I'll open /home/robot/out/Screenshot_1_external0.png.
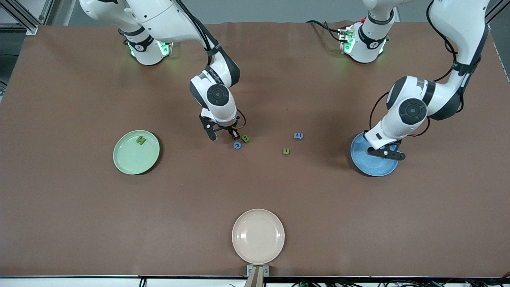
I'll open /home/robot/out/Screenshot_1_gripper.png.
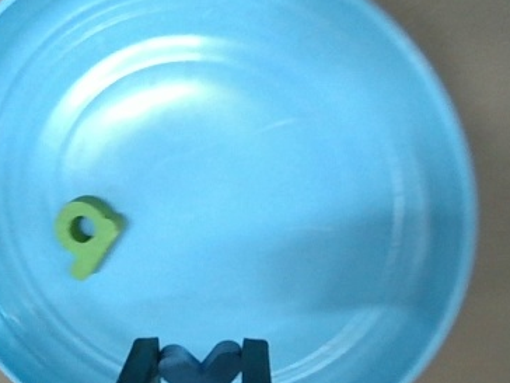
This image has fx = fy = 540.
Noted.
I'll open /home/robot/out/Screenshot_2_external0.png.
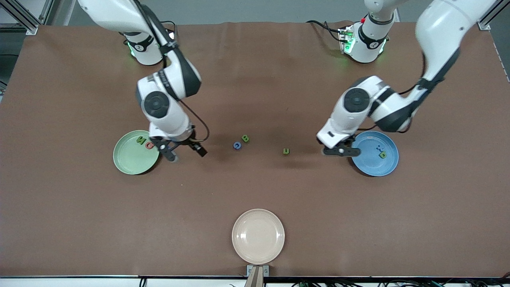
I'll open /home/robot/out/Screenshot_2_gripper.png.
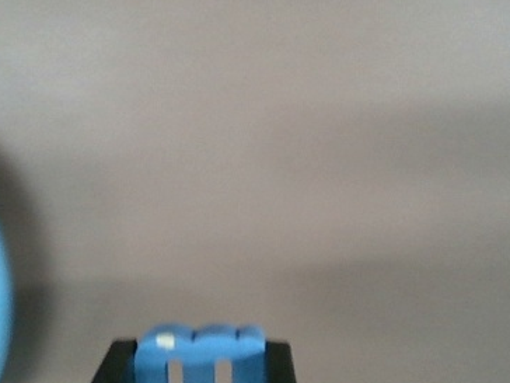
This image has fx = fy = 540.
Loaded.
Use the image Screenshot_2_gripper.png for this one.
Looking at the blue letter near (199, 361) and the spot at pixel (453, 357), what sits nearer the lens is the blue letter near (199, 361).
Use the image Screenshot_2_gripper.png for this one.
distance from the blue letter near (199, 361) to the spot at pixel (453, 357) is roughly 15.1 centimetres
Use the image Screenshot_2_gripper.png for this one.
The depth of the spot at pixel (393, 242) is 24.4 centimetres.
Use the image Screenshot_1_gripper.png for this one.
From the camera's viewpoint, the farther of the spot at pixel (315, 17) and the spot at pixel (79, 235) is the spot at pixel (79, 235).
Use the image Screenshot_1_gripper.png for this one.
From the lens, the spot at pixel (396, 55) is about 17.0 centimetres away.
